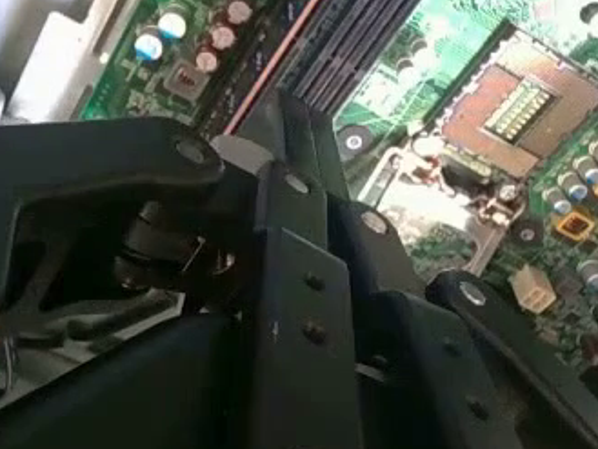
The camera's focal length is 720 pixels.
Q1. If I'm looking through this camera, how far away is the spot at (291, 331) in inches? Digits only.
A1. 3.2

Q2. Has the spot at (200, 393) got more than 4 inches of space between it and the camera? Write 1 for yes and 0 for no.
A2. 0

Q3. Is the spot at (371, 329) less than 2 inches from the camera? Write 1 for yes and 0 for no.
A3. 0

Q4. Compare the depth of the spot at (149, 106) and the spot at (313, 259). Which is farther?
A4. spot at (149, 106)

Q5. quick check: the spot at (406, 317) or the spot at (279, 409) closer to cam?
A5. spot at (279, 409)

